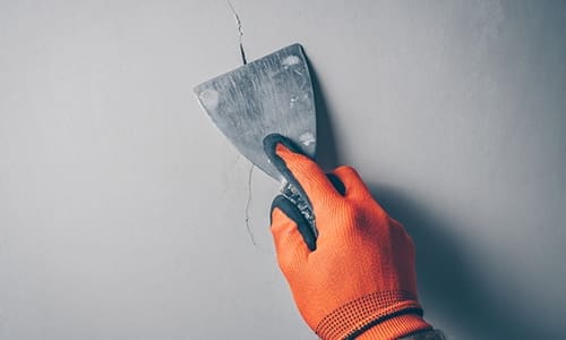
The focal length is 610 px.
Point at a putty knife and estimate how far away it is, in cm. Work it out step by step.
Position in the image: (267, 110)
Opposite edges: (247, 65), (315, 235)
Apparent size = √((315 − 247)² + (235 − 65)²) = 183 px
True size ≈ 14.2 cm
Depth = focal length × true size / apparent size = 610 × 14.2 / 183 = 47.3 cm
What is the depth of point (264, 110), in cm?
47.8
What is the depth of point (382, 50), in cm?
49.4
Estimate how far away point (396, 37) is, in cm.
49.5
